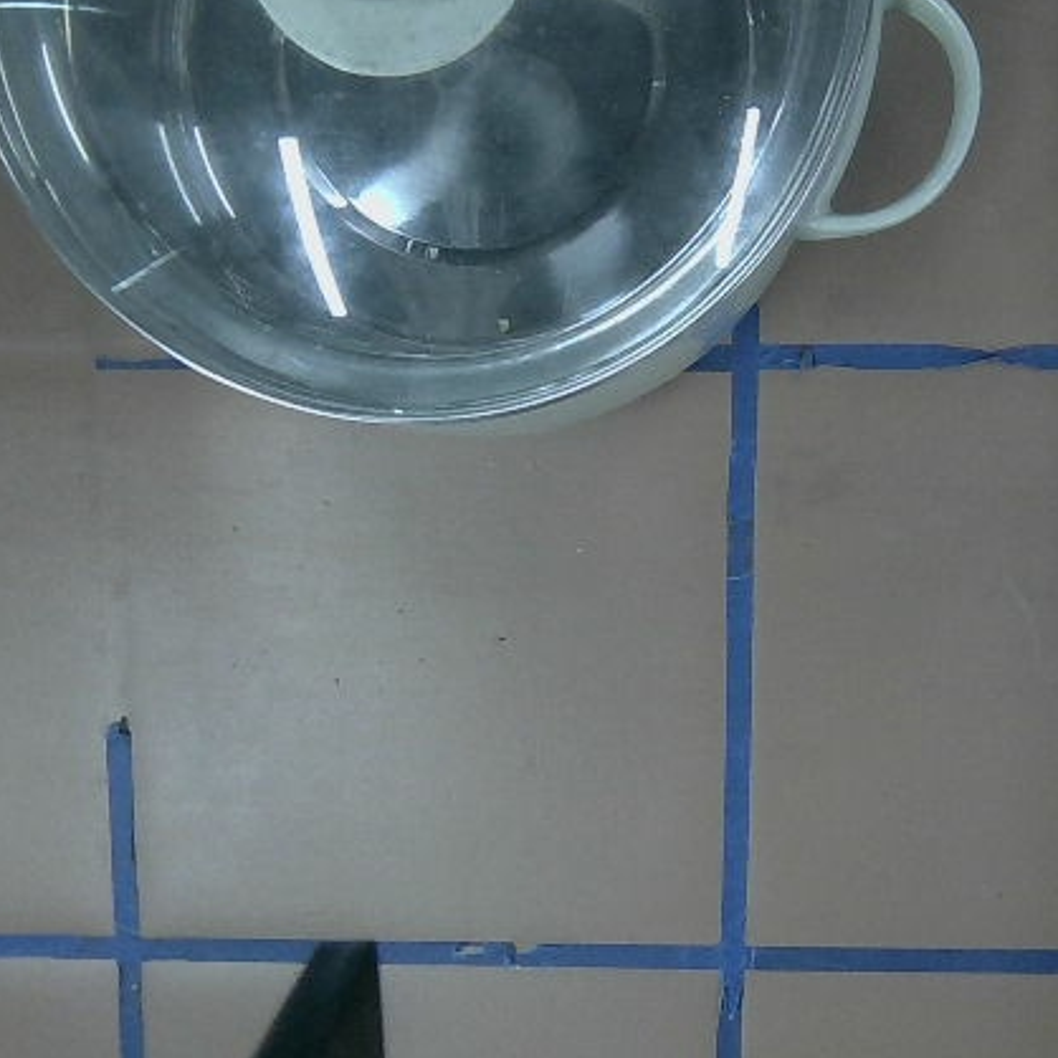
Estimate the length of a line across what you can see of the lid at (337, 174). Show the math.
True span ≈ 21.6 cm
Opposite edges: (11, 174), (823, 174)
Apparent span = 823 - 11 = 812 px
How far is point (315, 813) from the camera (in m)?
0.466
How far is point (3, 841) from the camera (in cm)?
46.9
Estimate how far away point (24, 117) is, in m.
0.312
